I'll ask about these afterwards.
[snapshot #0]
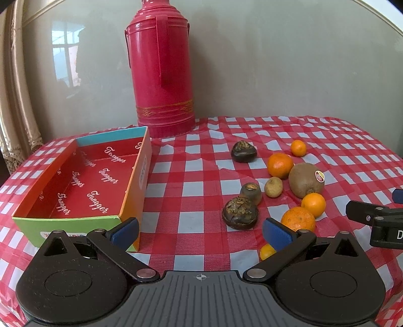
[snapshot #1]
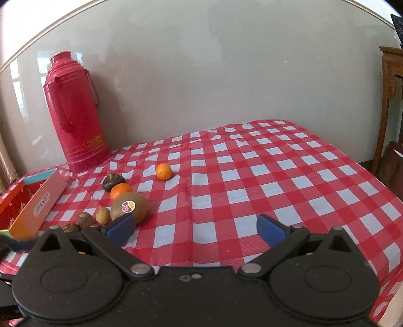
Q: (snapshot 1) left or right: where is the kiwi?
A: left
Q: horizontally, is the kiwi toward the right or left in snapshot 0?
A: right
